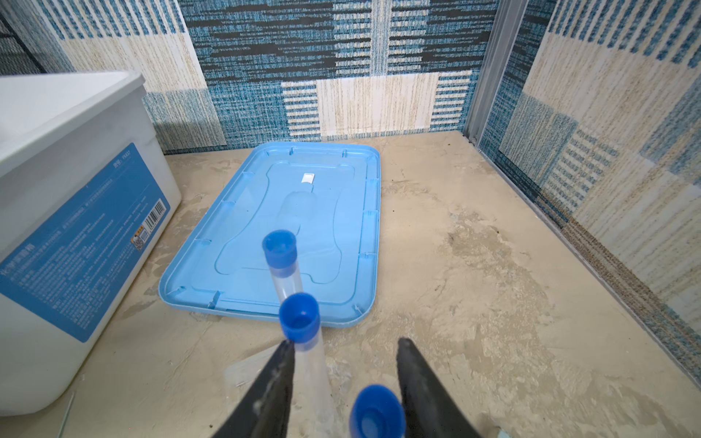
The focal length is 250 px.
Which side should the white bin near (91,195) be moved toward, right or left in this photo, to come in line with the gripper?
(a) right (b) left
(a)
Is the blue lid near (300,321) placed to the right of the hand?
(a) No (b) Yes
(a)
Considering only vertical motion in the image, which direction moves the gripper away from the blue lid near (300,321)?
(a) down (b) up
(a)
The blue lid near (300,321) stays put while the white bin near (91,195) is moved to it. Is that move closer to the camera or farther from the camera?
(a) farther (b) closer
(b)
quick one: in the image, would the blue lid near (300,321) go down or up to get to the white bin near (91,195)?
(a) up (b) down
(a)
